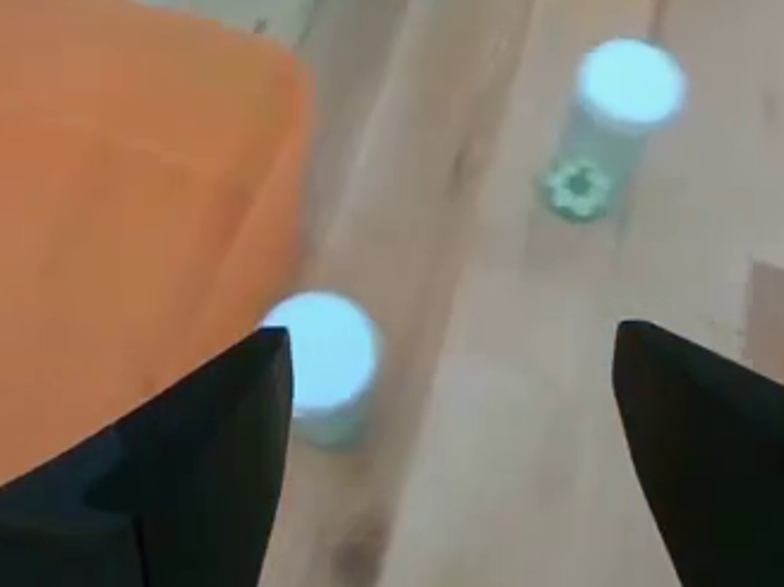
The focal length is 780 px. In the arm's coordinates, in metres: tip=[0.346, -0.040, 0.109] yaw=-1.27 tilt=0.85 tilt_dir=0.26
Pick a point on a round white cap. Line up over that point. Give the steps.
Round white cap: pixel (334, 339)
Going straight down, the gripper lands at: (397, 501)
Gap right in the image ≈ -0.017 m
Gap up in the image ≈ 0.023 m
Image right, in the arm's axes = (cos(yaw), sin(yaw)) = (cos(-1.27), sin(-1.27)) = (0.296, -0.955)
Image up, in the arm's axes = (-sin(yaw), cos(yaw)) = (0.955, 0.296)
Move = gap right * image right + gap up * image up = -0.017 * (0.296, -0.955) + 0.023 * (0.955, 0.296) = (0.017, 0.023) m
Target = tip + move = (0.346, -0.040) + (0.017, 0.023) = (0.363, -0.017) m
Distance to move = sqrt(0.017^2 + 0.023^2) = 0.029 m
Already lined up (within 0.02 m)? 0.029 >= 0.02, so no
